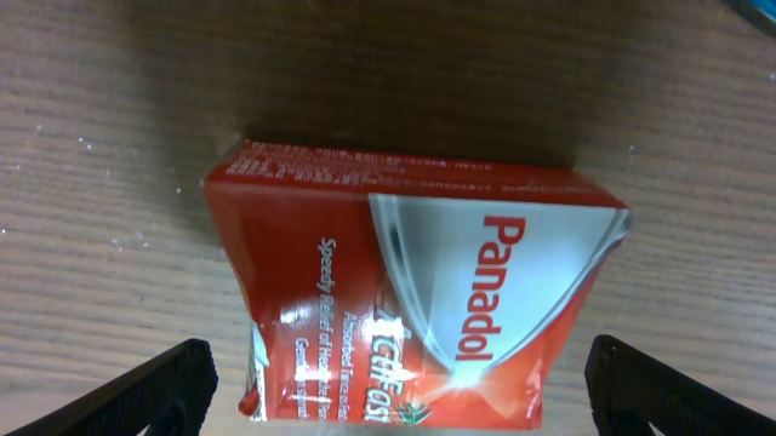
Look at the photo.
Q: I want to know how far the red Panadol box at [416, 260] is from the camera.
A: 7.7 centimeters
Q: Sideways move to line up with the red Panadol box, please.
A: 0.6 centimeters to the right
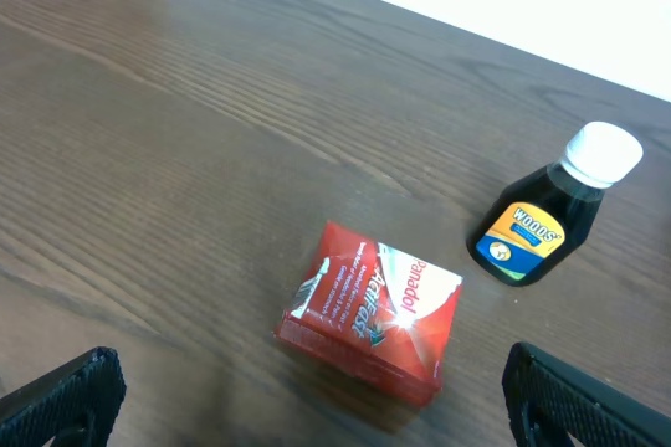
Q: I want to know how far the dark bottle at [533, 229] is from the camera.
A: 23.4 centimeters
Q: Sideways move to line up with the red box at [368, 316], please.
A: 3.3 centimeters to the right
